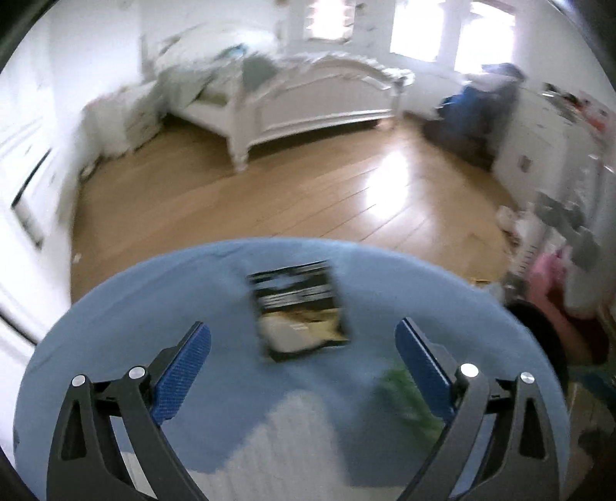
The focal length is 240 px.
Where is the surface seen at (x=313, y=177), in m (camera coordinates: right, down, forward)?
(0.059, -0.463, 1.339)

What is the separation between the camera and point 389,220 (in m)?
1.136

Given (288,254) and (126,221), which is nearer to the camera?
(288,254)

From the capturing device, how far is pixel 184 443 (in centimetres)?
9.1

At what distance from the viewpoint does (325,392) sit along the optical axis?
120 millimetres

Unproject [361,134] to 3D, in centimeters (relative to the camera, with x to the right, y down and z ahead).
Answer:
(54.1, -112.7, 194.5)

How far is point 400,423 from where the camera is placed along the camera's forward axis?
107mm

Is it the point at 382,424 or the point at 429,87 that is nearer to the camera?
the point at 382,424

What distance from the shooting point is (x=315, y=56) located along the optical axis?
1.067 m

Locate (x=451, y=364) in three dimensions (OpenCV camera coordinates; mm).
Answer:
(54, 39, 67)

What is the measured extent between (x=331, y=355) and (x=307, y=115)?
1.625 metres

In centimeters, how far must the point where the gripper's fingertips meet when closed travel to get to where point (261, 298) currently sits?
3.7

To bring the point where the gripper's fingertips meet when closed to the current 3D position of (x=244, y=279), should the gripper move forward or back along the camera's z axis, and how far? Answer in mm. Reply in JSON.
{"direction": "forward", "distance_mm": 31}

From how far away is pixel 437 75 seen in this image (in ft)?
6.630

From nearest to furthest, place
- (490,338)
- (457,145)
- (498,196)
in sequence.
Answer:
(490,338) < (498,196) < (457,145)

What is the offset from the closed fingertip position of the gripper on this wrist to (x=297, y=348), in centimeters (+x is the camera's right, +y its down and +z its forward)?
(-0.3, 2.1, 0.6)

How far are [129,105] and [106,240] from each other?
1.374 metres

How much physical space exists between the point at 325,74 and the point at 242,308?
5.375 feet

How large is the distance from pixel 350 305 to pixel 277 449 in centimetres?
10.3

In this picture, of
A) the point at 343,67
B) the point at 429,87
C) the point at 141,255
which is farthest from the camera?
the point at 429,87

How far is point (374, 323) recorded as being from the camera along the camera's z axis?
148 mm

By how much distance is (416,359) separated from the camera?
0.083 m

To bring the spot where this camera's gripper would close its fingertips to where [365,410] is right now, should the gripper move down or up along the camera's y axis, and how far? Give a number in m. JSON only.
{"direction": "down", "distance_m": 0.054}

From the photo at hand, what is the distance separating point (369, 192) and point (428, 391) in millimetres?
1322

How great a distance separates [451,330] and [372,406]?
80 millimetres

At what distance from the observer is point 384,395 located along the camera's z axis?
0.119 m

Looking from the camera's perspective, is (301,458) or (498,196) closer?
(301,458)
